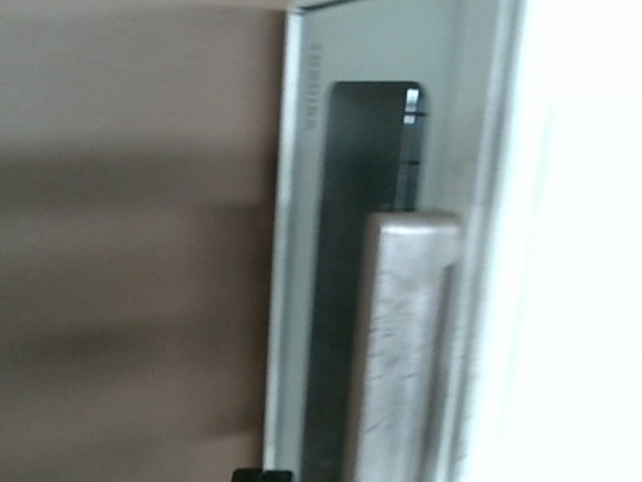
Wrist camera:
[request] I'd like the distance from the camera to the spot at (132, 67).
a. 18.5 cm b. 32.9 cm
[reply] b
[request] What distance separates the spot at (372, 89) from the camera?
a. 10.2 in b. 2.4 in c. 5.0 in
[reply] a
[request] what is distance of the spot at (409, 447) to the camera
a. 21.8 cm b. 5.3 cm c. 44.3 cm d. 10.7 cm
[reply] a
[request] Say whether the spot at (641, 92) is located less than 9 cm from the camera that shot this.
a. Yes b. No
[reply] b
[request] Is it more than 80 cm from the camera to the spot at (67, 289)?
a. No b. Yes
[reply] a
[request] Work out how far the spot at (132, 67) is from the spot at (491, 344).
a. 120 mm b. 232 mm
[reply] b
